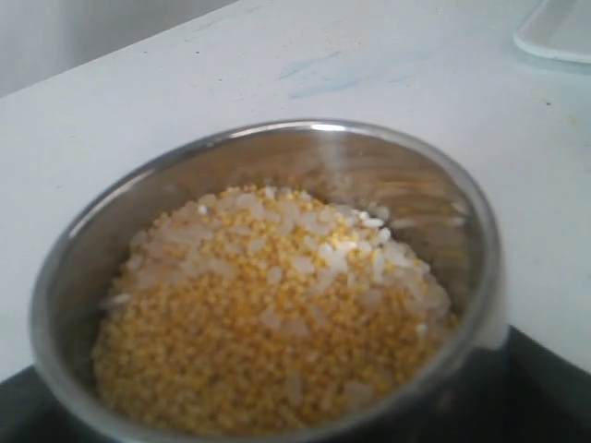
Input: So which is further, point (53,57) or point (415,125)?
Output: Point (53,57).
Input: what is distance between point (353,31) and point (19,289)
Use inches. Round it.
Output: 11 inches.
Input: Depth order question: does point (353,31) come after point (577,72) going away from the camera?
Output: Yes.
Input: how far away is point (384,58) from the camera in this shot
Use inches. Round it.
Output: 12 inches.
